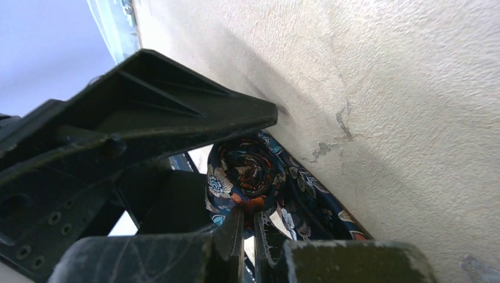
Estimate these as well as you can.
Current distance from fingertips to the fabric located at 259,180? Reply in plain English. The gap between the jaw tips and the fabric located at 259,180 is about 1.8 centimeters.
